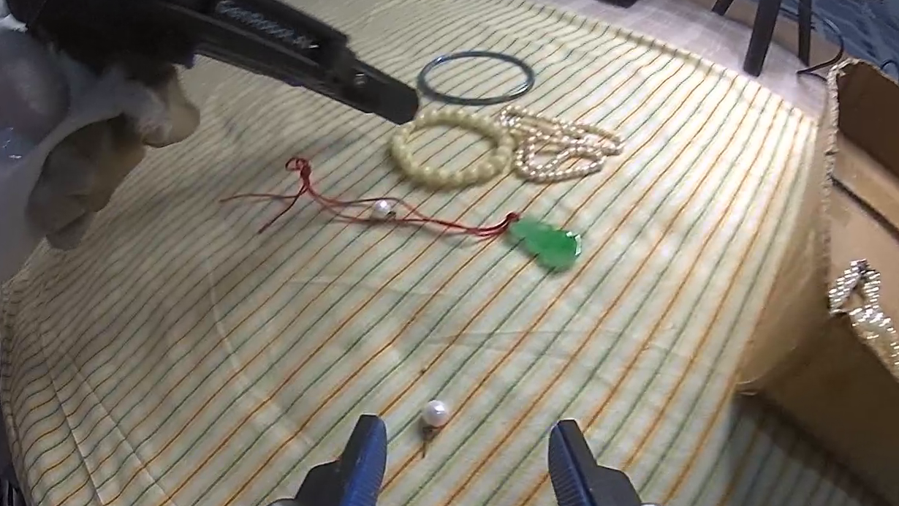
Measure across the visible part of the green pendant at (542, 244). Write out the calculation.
Actual size ~ 3.0 cm
Opposite edges: (508, 232), (577, 257)
Size in the image = sqrt((577 - 508)**2 + (257 - 232)**2) = 73 px
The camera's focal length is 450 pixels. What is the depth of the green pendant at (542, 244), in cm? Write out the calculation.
Distance = focal length * actual size / size in the image = 450 * 3.0 / 73 = 18.5 cm
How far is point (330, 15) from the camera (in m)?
0.320
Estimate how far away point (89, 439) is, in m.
0.149
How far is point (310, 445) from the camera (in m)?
0.147
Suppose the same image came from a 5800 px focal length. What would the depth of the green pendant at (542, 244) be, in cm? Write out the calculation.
Distance = focal length * actual size / size in the image = 5800 * 3.0 / 73 = 238.4 cm
